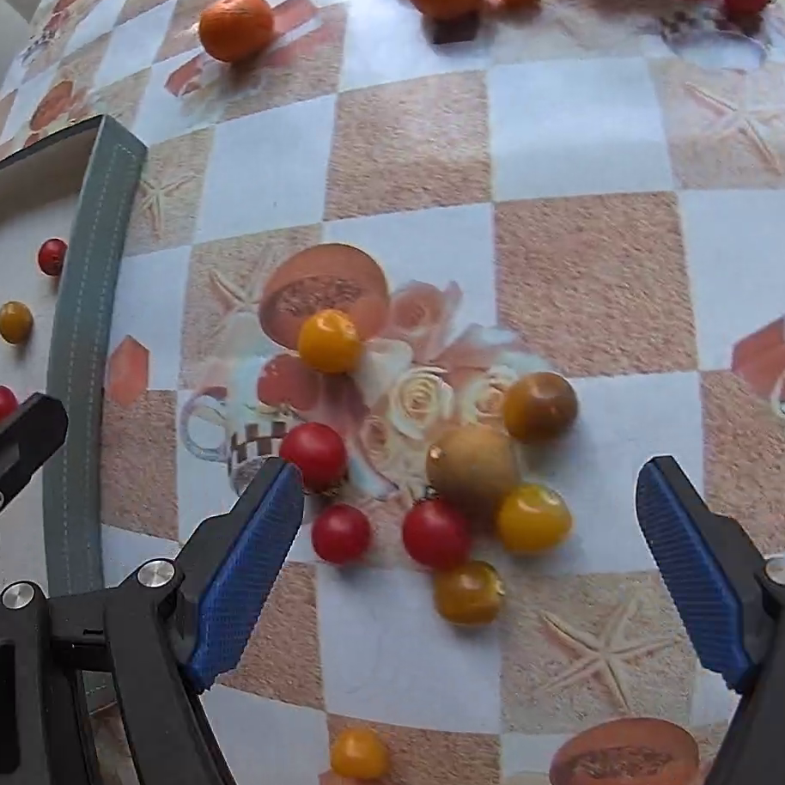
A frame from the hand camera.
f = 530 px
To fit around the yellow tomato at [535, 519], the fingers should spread 2.2 cm.
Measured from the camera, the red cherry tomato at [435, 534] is 14.7 cm away.
